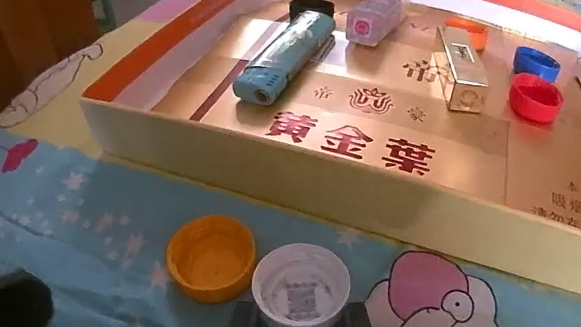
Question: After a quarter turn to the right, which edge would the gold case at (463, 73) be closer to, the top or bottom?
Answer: bottom

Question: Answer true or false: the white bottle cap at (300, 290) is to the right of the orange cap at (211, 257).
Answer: true

